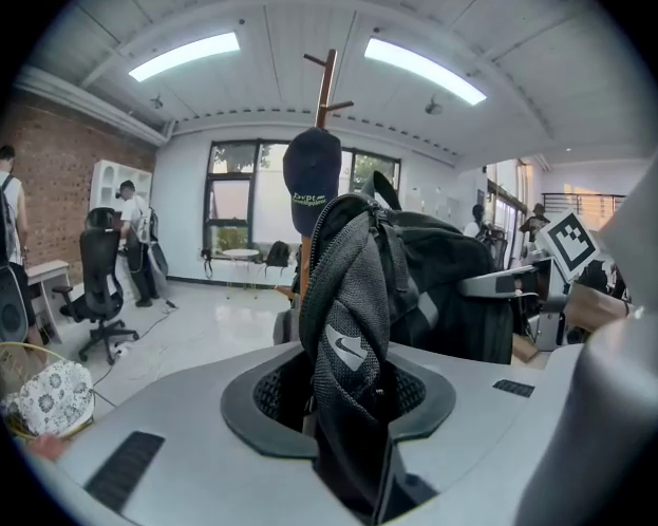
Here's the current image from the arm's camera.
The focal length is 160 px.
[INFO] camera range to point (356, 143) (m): 2.354
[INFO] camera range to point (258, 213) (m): 2.525
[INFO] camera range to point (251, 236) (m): 2.558
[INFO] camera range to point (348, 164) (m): 2.545
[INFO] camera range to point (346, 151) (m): 2.501
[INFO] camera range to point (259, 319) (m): 1.668
